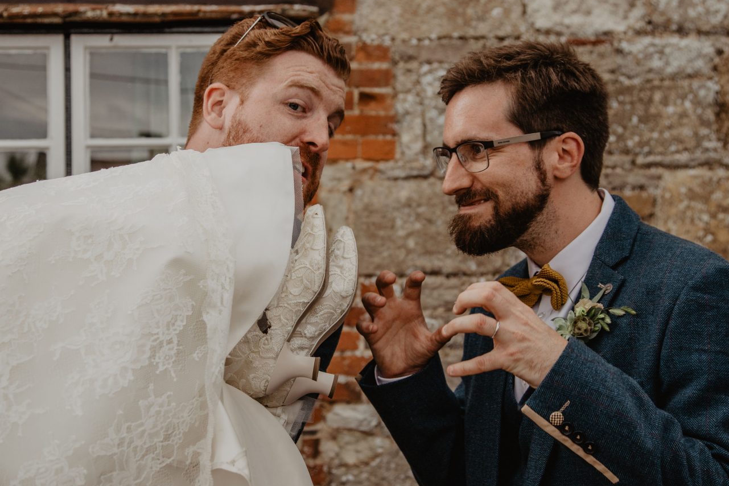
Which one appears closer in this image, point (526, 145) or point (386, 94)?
point (526, 145)

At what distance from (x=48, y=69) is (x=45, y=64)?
31 mm

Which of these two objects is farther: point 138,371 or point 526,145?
point 526,145

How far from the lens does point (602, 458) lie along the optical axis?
56.8 inches

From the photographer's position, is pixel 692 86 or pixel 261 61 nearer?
pixel 261 61

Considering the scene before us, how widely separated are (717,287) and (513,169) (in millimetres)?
611

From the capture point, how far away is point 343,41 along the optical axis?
302cm

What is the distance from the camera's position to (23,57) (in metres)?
3.20

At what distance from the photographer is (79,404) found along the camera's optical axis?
3.94 feet

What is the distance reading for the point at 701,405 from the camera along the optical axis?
1524 millimetres

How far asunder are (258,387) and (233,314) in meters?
0.19

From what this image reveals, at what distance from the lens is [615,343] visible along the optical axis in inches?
67.0

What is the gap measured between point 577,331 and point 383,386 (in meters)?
0.55

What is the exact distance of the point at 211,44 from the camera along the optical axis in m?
3.14

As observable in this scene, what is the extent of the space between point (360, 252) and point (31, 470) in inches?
76.4

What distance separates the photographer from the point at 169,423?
4.01 feet

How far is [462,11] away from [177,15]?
3.89ft

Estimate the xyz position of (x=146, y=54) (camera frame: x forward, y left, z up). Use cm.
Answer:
(322, 96, 83)

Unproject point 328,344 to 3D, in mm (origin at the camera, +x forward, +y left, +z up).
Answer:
(2085, 101, -286)

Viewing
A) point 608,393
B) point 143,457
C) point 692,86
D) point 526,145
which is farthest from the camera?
point 692,86

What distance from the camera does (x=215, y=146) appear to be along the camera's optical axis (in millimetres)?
2070

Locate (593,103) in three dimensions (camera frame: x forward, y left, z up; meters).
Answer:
(2.08, -0.67, 0.41)

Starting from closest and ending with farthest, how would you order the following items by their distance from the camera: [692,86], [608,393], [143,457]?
[143,457] < [608,393] < [692,86]
